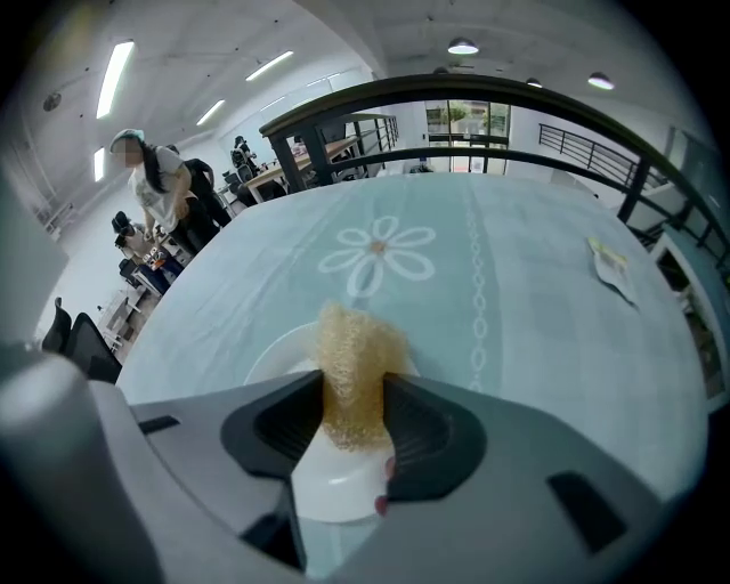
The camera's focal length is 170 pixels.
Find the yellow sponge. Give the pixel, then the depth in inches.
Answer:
<355, 354>, 3.8 inches
